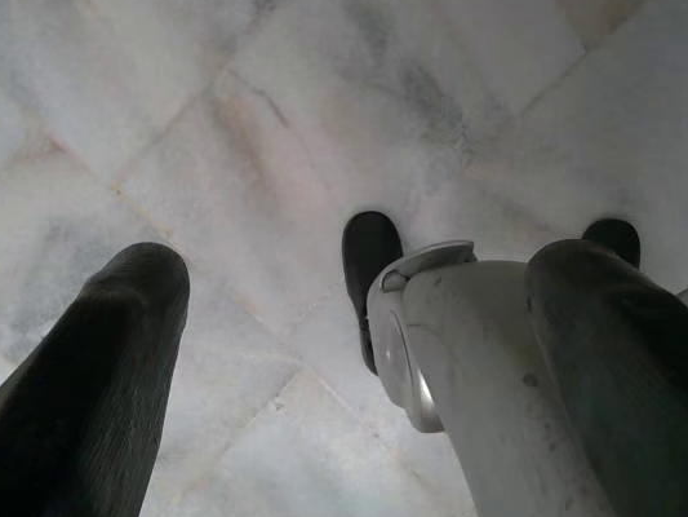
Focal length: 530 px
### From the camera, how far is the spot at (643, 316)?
7.4 centimeters

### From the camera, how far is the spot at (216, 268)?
60.6 centimeters

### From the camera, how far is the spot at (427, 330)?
22.9 centimeters

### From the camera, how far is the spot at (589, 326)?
8.1 centimeters

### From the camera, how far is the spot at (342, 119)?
58.8 centimeters

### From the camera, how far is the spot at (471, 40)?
58.0 centimeters

